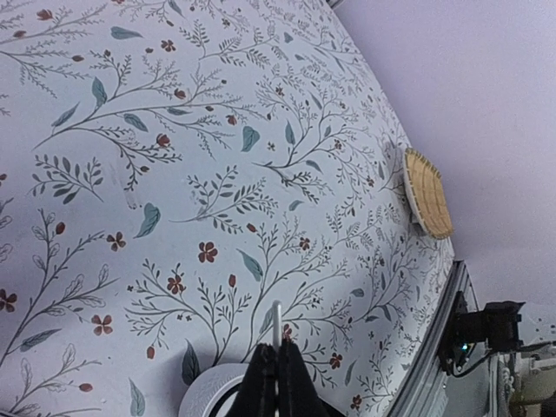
[request] What's the additional depth of the point at column 506, row 372 compared with the point at column 67, row 23, in inches? Digits only.
[reply] 16
[request] Tell me: the point at column 142, row 119 or the point at column 456, row 137, which is nearer the camera?
[reply] point at column 142, row 119
[request] Where along the depth axis is the point at column 175, row 110, counting from the camera, in inches? Digits only.
[reply] 9
[request] Is the point at column 223, row 107 farther from the camera than the point at column 134, row 294, or is it the other way around?
[reply] point at column 223, row 107
[request] Can you estimate how far the point at column 134, row 294 is from the point at column 67, row 23, in inches? Digits only.
[reply] 9
